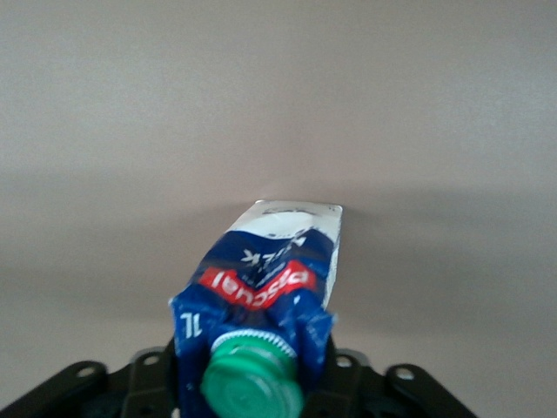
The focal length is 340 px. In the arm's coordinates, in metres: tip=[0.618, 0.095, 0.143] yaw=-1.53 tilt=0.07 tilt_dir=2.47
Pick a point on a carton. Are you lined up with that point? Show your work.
Carton: at (270, 279)
Spot straight below the gripper: (274, 249)
Offset right in the image ≈ 0.009 m
Offset up in the image ≈ 0.039 m (as if seen from straight overhead; perspective puts the point's pixel below the landing spot)
Image right, in the arm's axes = (cos(yaw), sin(yaw)) = (cos(-1.53), sin(-1.53)) = (0.041, -0.999)
Image up, in the arm's axes = (-sin(yaw), cos(yaw)) = (0.999, 0.041)
Move = offset right · image right + offset up · image up = 0.009 · (0.041, -0.999) + 0.039 · (0.999, 0.041) = (0.039, -0.007) m
New position = tip + move = (0.618, 0.095) + (0.039, -0.007) = (0.657, 0.088) m
Length of the move = √(0.039² + (-0.007)²) = 0.040 m
Lined up (within 0.02 m)? 0.040 ≥ 0.02, so no
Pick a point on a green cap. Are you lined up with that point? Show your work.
Green cap: at (253, 378)
Spot straight below the gripper: (274, 249)
Offset right in the image ≈ 0.005 m (as if seen from straight overhead; perspective puts the point's pixel left of the landing spot)
Offset up in the image ≈ 0.020 m (as if seen from straight overhead; perspective puts the point's pixel below the landing spot)
Image right, in the arm's axes = (cos(yaw), sin(yaw)) = (cos(-1.53), sin(-1.53)) = (0.041, -0.999)
Image up, in the arm's axes = (-sin(yaw), cos(yaw)) = (0.999, 0.041)
Move = offset right · image right + offset up · image up = 0.005 · (0.041, -0.999) + 0.020 · (0.999, 0.041) = (0.020, -0.004) m
New position = tip + move = (0.618, 0.095) + (0.020, -0.004) = (0.638, 0.091) m
Length of the move = √(0.020² + (-0.004)²) = 0.02040 m
Lined up (within 0.02 m)? 0.02040 ≥ 0.02, so no
